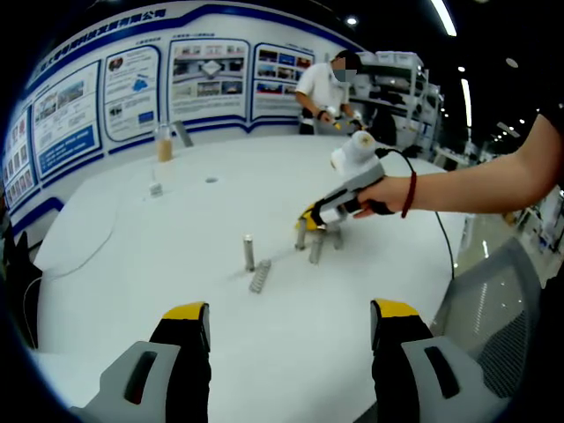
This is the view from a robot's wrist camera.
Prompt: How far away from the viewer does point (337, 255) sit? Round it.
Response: 0.30 meters

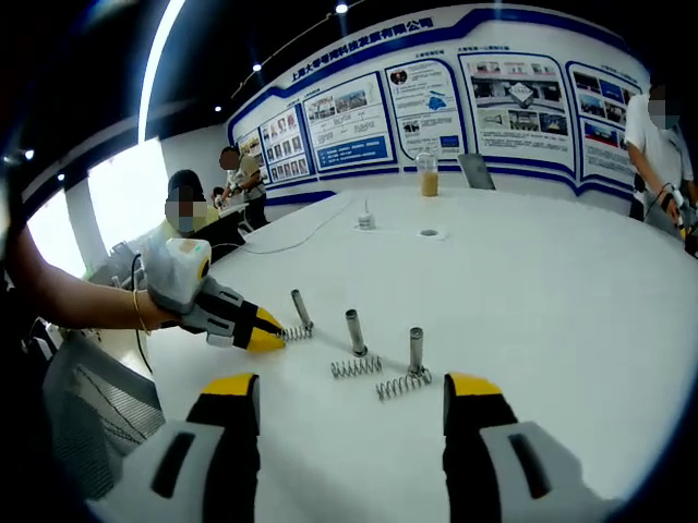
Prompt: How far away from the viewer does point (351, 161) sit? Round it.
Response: 2.53 meters

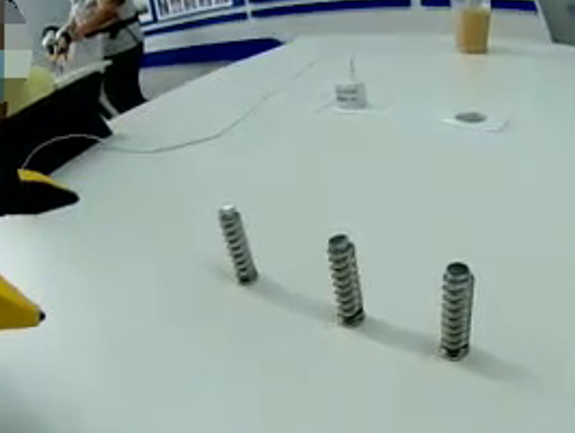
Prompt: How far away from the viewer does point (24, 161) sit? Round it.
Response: 0.65 meters

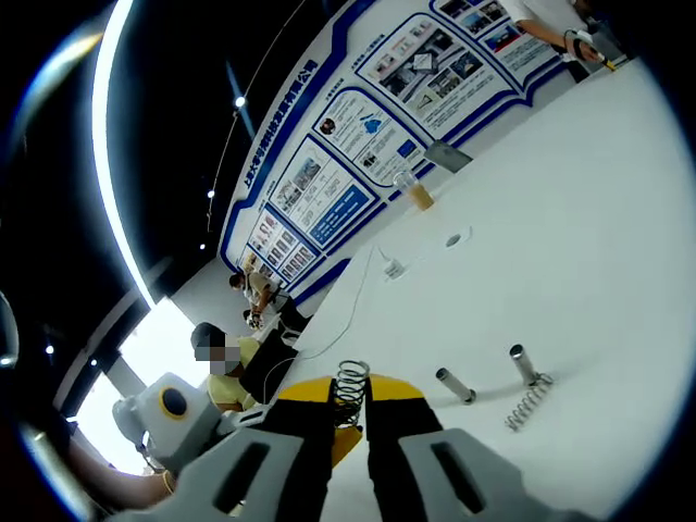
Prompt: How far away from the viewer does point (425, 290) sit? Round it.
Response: 0.41 meters

